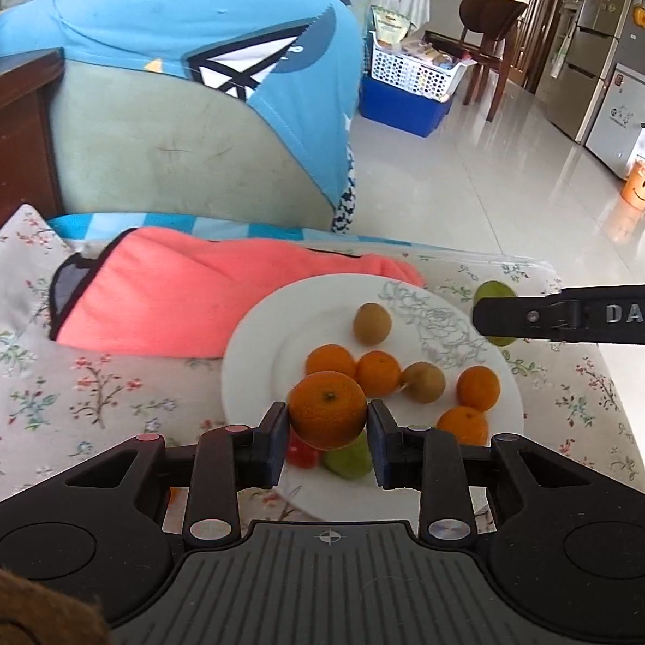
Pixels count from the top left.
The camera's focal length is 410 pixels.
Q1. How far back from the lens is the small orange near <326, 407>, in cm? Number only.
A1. 13.9

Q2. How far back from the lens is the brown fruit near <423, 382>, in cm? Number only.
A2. 25.4

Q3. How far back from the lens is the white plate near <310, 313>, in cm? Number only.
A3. 30.1

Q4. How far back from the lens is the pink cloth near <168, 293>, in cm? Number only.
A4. 27.1

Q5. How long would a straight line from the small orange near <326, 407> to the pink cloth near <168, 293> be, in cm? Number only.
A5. 18.0

